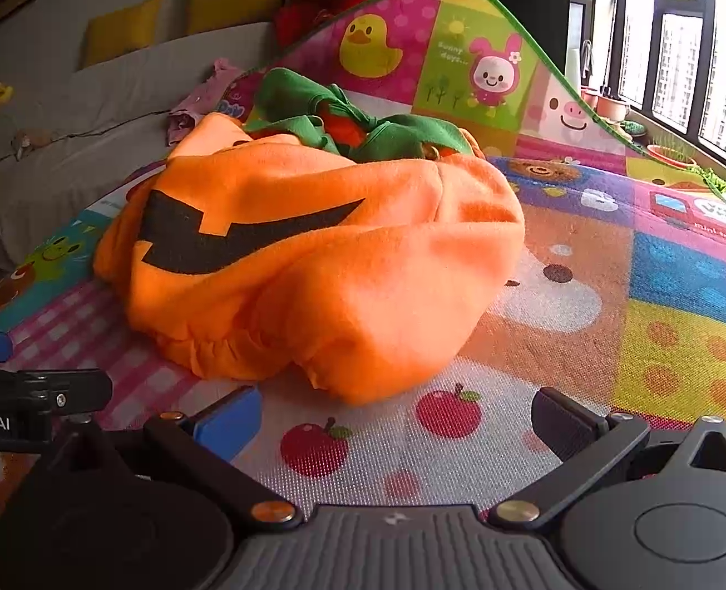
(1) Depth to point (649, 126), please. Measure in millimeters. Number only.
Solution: 2372
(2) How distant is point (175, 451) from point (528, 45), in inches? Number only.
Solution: 29.9
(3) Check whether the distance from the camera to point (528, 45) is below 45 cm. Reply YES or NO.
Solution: NO
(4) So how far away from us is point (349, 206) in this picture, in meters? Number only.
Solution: 0.250
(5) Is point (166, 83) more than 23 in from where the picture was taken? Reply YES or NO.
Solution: YES
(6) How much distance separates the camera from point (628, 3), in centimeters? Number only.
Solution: 234.2
